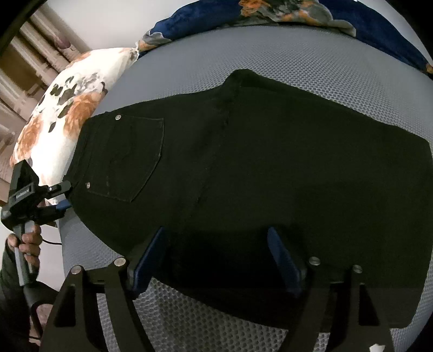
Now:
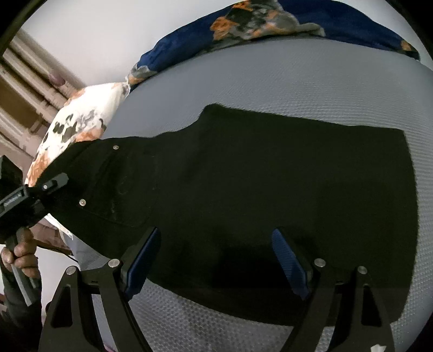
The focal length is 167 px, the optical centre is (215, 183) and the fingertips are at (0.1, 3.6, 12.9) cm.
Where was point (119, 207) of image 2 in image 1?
[113, 179]
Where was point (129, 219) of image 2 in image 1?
[124, 192]
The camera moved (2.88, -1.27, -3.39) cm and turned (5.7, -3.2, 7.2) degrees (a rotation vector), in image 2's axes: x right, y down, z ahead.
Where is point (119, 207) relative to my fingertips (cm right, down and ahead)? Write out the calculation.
Same point in image 1: (113, 179)
Lens distortion: too large to triangulate
Estimated depth: about 20.5 cm
Right of the camera: about -13.5 cm
Down from the camera: about 3.4 cm
From the fingertips = (right, down, depth) - fingertips = (-13.5, 3.4, 20.5) - (0.1, 3.6, 12.9) = (-13.6, -0.2, 7.6) cm
Between the fingers? no
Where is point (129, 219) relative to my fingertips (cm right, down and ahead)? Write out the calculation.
Same point in image 1: (124, 192)
Lens distortion: too large to triangulate
Estimated depth: about 19.6 cm
Right of the camera: about -11.3 cm
Down from the camera: about 4.8 cm
From the fingertips = (right, down, depth) - fingertips = (-11.3, 4.8, 19.6) - (0.1, 3.6, 12.9) = (-11.4, 1.2, 6.7) cm
Between the fingers? no
